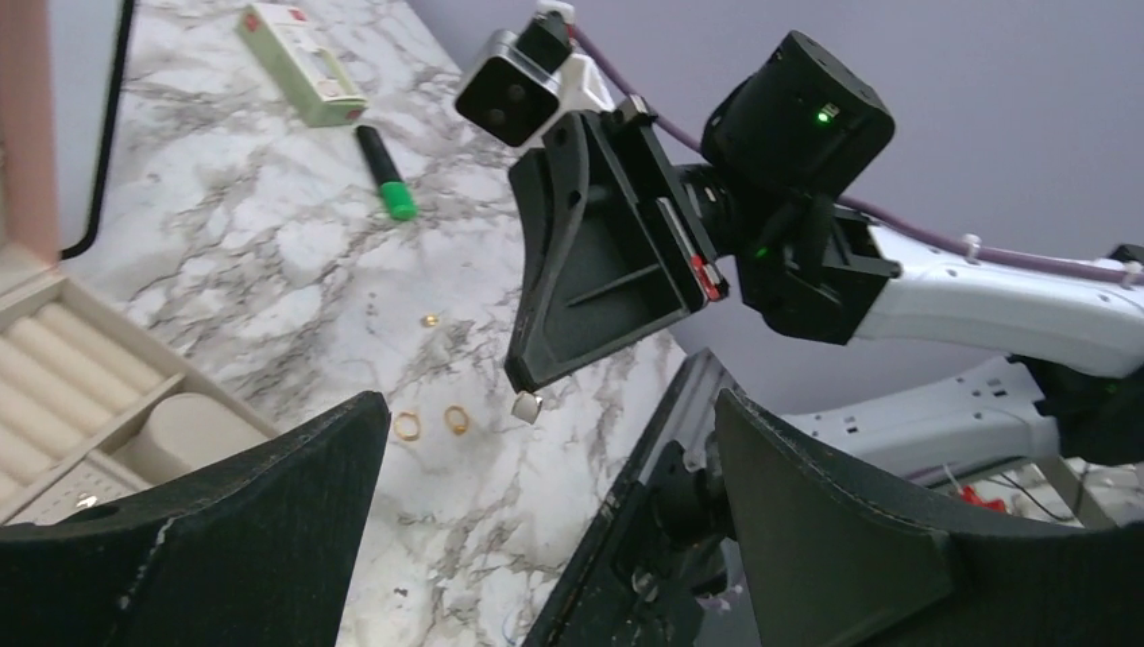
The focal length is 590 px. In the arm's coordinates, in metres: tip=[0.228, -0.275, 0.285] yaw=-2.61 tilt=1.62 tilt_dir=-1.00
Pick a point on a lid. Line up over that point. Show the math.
Lid: at (30, 212)
Where the gripper would land: (218, 644)
Offset right in the picture ≈ -0.154 m
Offset up in the picture ≈ 0.113 m
Picture right, in the arm's axes = (cos(yaw), sin(yaw)) = (cos(-2.61), sin(-2.61)) = (-0.862, -0.507)
Picture up, in the arm's axes = (-sin(yaw), cos(yaw)) = (0.507, -0.862)
Move = offset right × picture right + offset up × picture up = -0.154 × (-0.862, -0.507) + 0.113 × (0.507, -0.862) = (0.190, -0.019) m
Goal = tip + move = (0.228, -0.275) + (0.190, -0.019) = (0.418, -0.294) m
Distance to move = √(0.190² + (-0.019)²) = 0.191 m
Already lined up (within 0.02 m)? 0.191 ≥ 0.02, so no
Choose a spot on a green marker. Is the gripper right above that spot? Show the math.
Green marker: at (394, 196)
Where the gripper would land: (218, 644)
Offset right in the picture ≈ -0.002 m
Offset up in the picture ≈ 0.374 m
Picture right, in the arm's axes = (cos(yaw), sin(yaw)) = (cos(-2.61), sin(-2.61)) = (-0.862, -0.507)
Picture up, in the arm's axes = (-sin(yaw), cos(yaw)) = (0.507, -0.862)
Move = offset right × picture right + offset up × picture up = -0.002 × (-0.862, -0.507) + 0.374 × (0.507, -0.862) = (0.191, -0.321) m
Goal = tip + move = (0.228, -0.275) + (0.191, -0.321) = (0.419, -0.596) m
Distance to move = √(0.191² + (-0.321)²) = 0.374 m
Lined up (within 0.02 m)? 0.374 ≥ 0.02, so no
